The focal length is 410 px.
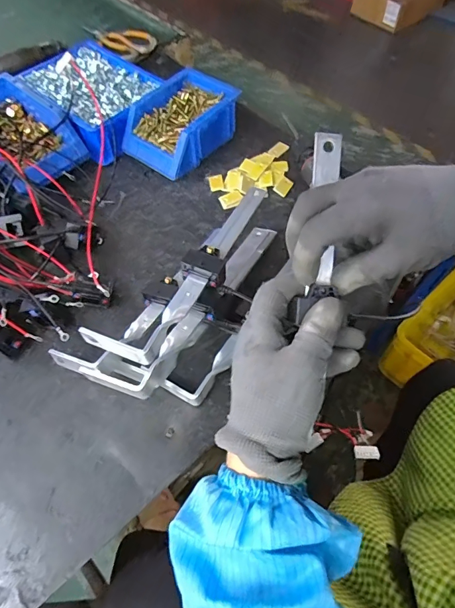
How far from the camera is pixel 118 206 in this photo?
56.9cm

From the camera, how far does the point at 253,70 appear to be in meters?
2.13

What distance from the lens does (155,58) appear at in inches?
29.77

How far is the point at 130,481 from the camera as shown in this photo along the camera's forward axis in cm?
37.8

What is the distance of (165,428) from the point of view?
0.40 meters

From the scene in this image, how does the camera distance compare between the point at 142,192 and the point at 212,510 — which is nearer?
the point at 212,510

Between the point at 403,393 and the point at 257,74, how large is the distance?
192.6cm

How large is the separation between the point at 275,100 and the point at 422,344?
131.3 cm

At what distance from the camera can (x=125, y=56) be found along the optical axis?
0.75 metres

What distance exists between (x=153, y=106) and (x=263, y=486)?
0.54 meters

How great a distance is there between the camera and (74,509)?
1.208 feet

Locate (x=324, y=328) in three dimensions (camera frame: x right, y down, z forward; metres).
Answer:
(0.068, 0.017, 0.288)

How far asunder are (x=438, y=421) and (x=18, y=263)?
2.055 feet

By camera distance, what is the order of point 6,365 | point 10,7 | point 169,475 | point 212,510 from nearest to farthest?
point 212,510 → point 169,475 → point 6,365 → point 10,7

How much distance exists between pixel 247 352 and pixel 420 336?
1.12m

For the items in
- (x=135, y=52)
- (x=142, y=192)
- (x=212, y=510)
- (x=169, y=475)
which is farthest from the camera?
(x=135, y=52)

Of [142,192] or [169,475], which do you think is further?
[142,192]

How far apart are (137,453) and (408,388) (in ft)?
1.87

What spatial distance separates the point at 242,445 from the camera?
0.846 feet

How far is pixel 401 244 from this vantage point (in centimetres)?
27.7

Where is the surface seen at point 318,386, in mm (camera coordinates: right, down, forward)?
(59, 53, 268)

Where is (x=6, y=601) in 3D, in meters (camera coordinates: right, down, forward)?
(-0.174, 0.234, 0.325)

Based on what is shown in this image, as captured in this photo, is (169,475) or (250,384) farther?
(169,475)
